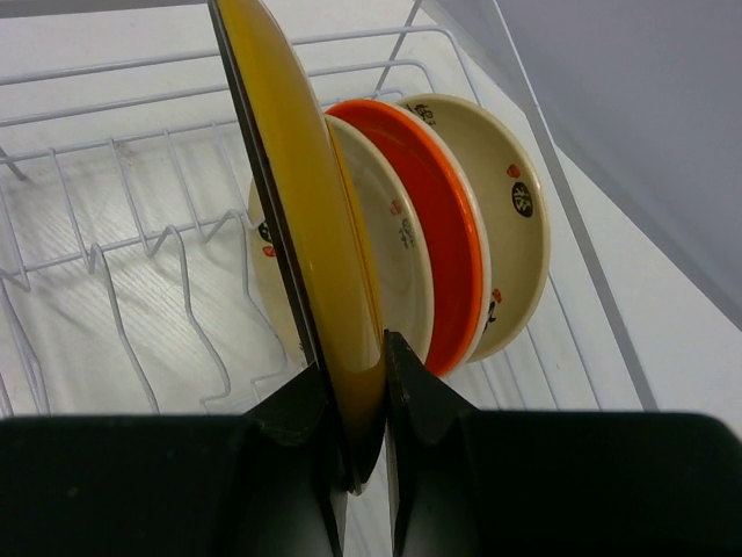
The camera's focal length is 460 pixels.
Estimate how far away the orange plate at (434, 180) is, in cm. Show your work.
Real span: about 11.2 cm
Opposite edges: (379, 102), (471, 338)
Span in the image = sqrt((471 - 379)^2 + (338 - 102)^2) = 253 px
Depth = focal length * real span / span in the image = 460 * 11.2 / 253 = 20.4 cm
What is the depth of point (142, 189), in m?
0.284
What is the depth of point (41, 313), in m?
0.255
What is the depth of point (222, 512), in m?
0.035
